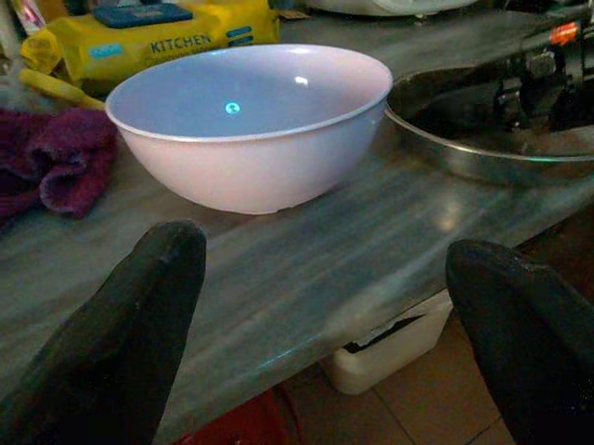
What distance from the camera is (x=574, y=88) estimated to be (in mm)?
197

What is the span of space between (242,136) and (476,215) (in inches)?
5.21

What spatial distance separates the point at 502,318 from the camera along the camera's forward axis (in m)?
0.077

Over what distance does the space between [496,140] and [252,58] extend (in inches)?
6.58

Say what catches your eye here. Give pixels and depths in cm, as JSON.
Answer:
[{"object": "lilac bowl", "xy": [246, 120], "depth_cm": 24.5}, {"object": "steel bowl", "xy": [482, 163], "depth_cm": 21.0}]

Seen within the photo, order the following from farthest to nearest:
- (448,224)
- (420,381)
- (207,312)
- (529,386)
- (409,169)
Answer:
(420,381) → (409,169) → (448,224) → (207,312) → (529,386)

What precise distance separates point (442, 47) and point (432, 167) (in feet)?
0.950

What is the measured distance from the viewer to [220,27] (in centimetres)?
39.5

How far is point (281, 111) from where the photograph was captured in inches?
9.68

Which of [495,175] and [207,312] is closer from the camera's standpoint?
[207,312]

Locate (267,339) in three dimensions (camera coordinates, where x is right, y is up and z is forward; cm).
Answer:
(-1.3, -4.6, 14.8)

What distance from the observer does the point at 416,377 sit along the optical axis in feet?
2.863

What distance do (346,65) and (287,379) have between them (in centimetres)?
17.7

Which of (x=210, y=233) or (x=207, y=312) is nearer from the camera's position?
(x=207, y=312)

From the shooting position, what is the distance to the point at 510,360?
7.3 cm

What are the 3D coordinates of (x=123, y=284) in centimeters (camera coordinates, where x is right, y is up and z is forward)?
(-3.2, -1.1, 6.8)

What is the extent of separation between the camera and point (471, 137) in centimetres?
24.5

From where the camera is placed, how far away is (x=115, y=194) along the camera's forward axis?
234 mm
